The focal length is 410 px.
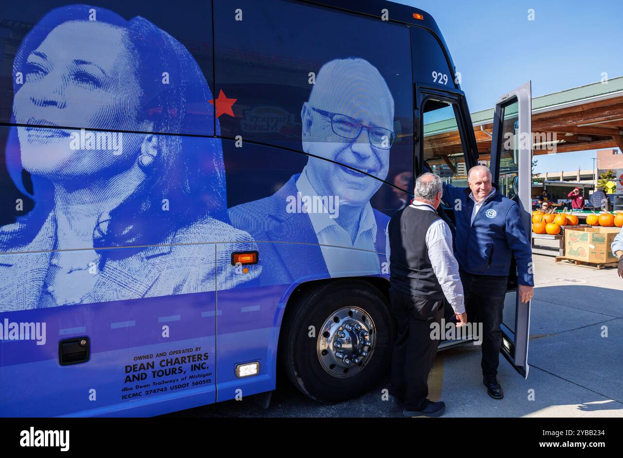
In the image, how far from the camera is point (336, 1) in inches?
140

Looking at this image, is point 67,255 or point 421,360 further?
point 421,360

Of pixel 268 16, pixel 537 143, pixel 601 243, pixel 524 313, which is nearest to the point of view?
pixel 268 16

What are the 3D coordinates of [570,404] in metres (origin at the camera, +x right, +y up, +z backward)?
(2.33, -1.58, -3.68)

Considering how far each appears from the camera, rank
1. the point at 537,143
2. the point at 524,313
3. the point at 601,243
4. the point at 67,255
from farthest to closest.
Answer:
the point at 537,143
the point at 601,243
the point at 524,313
the point at 67,255

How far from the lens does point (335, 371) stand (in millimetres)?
3618

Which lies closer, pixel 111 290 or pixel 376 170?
pixel 111 290

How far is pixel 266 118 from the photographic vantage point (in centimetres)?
320

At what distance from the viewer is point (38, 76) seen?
253 centimetres

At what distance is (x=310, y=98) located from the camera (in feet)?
11.1

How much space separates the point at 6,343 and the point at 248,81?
93.9 inches

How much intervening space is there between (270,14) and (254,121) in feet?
2.93

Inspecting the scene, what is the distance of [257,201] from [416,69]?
2119mm

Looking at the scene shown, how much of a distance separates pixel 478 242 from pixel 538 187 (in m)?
51.9

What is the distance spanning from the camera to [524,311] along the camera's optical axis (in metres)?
3.85

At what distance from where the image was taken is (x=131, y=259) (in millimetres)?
2769

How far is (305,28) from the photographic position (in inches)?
134

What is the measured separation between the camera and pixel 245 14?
316cm

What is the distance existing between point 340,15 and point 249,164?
163 cm

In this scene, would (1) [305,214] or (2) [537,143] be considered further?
(2) [537,143]

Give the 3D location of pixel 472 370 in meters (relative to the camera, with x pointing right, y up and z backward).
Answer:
(1.75, -1.54, -4.46)

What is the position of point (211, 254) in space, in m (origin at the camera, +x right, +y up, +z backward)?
(-0.73, -0.19, -3.00)
